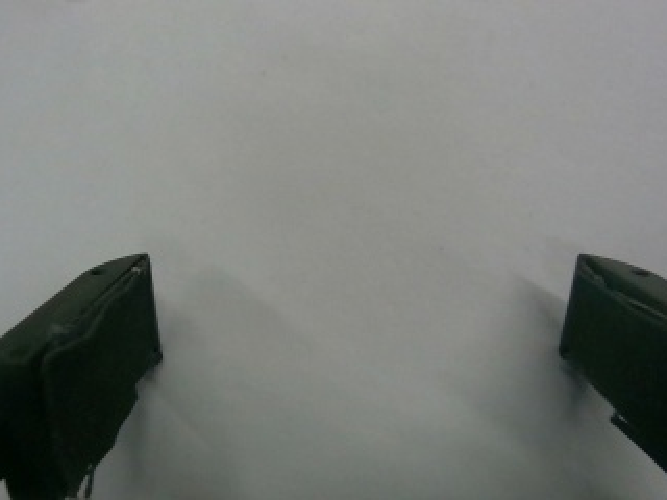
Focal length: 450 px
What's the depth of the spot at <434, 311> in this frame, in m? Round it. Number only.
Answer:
0.11
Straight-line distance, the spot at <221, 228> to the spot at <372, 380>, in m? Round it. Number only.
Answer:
0.05
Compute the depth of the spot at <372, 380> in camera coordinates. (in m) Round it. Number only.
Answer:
0.11
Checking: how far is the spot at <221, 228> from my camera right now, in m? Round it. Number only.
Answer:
0.12
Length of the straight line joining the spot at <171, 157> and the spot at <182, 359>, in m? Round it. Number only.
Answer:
0.05
